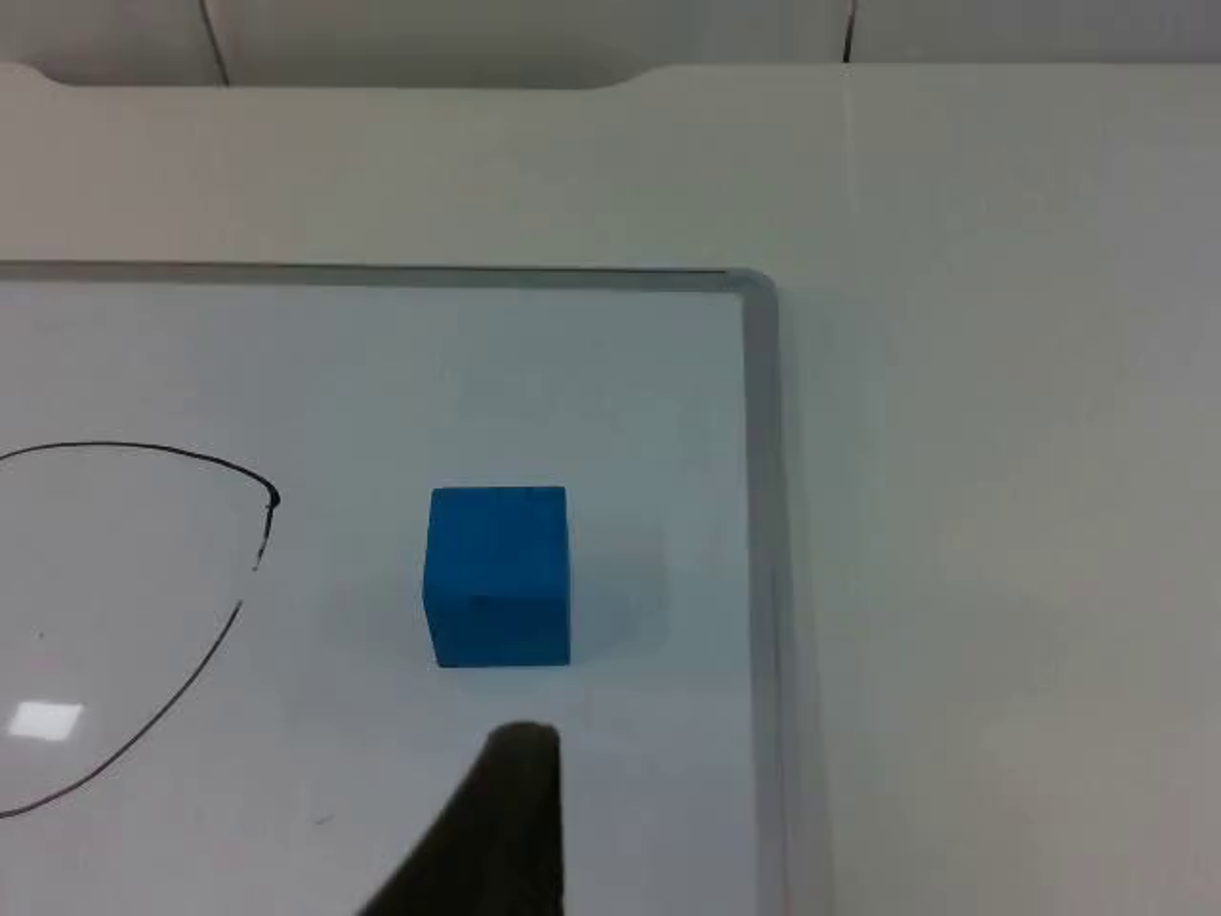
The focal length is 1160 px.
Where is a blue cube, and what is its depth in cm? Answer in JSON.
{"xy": [498, 539], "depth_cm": 40.4}
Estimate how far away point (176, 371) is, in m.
0.54
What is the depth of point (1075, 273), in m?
0.55
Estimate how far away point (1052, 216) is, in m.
0.58
